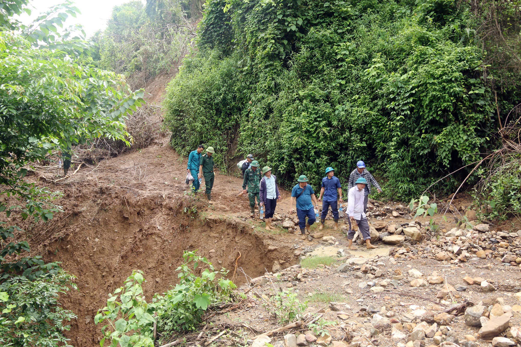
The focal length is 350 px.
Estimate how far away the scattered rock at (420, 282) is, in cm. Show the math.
Edges: (410, 282), (427, 282)
Physical size ≈ 26.2 cm
Apparent size = 427 − 410 = 17 px
Distance from the camera = focal length × physical size ÷ apparent size = 350 × 26.2 ÷ 17 = 539.4 cm
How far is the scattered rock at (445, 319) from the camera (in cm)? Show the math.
Edges: (434, 317), (453, 317)
Physical size ≈ 21.1 cm
Apparent size = 453 − 434 = 19 px
Distance from the camera = focal length × physical size ÷ apparent size = 350 × 21.1 ÷ 19 = 388.7 cm
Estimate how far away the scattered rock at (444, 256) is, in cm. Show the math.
Edges: (434, 256), (450, 256)
Physical size ≈ 27.5 cm
Apparent size = 450 − 434 = 16 px
Distance from the camera = focal length × physical size ÷ apparent size = 350 × 27.5 ÷ 16 = 601.6 cm
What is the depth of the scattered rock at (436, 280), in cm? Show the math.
Edges: (427, 279), (444, 279)
Physical size ≈ 24.1 cm
Apparent size = 444 − 427 = 17 px
Distance from the camera = focal length × physical size ÷ apparent size = 350 × 24.1 ÷ 17 = 496.2 cm
